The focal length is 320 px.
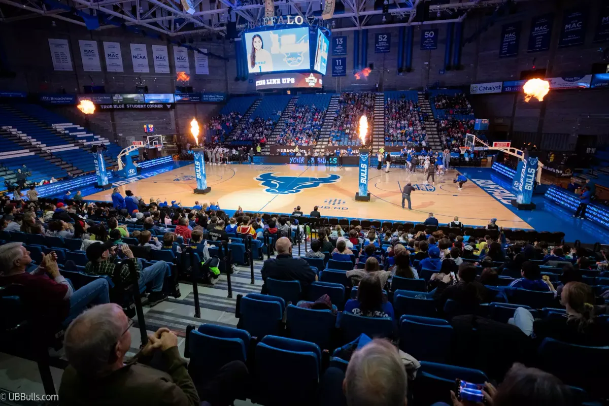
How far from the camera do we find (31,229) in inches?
267

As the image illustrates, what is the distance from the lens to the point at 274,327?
3.65 meters

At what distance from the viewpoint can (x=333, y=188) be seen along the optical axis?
1889cm

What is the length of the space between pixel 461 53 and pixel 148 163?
30.7 m

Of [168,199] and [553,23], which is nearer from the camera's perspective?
[168,199]

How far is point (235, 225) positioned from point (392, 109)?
2670 cm

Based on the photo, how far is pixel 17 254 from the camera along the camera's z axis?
10.7ft

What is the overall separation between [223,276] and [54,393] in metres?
3.90

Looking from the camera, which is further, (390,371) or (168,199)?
(168,199)

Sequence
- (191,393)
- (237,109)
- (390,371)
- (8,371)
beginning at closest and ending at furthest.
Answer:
(390,371)
(191,393)
(8,371)
(237,109)

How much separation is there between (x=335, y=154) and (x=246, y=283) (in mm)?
22227

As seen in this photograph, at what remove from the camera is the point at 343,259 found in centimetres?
625

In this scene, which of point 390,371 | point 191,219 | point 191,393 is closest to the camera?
point 390,371

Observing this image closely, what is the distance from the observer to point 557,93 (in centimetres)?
2397

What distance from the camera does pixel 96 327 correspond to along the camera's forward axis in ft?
5.11

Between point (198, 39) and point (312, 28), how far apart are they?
25.2m

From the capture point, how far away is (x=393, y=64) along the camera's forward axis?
33.6 meters

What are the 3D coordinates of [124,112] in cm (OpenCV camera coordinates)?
(-1730, -864, 3036)

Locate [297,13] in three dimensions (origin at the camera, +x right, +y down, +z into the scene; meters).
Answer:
(-0.65, -16.70, 27.91)

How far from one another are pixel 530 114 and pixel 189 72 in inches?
1304

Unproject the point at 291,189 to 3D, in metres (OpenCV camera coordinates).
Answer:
(-0.77, -0.83, 18.88)

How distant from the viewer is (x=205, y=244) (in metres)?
6.07

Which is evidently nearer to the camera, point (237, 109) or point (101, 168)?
point (101, 168)
